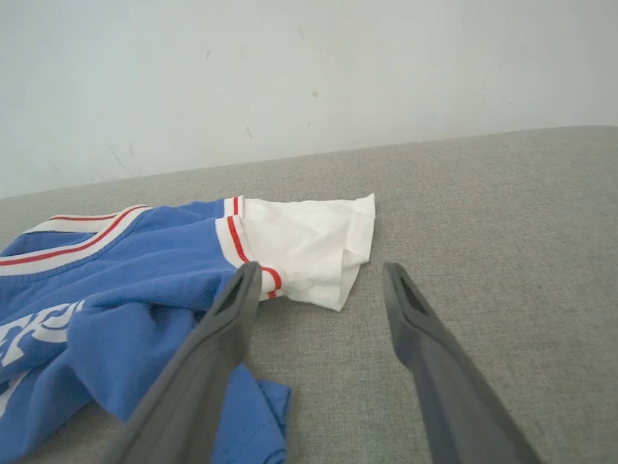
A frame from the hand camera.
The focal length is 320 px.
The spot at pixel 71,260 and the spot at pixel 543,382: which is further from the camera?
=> the spot at pixel 71,260
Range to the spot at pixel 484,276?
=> 8.0 inches
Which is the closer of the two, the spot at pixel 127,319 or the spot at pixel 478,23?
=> the spot at pixel 127,319
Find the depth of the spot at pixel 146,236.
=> 10.1 inches
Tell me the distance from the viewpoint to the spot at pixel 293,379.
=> 6.8 inches
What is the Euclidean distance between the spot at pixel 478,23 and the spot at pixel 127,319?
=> 21.8 inches
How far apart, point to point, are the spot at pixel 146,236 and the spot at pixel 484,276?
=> 9.8 inches
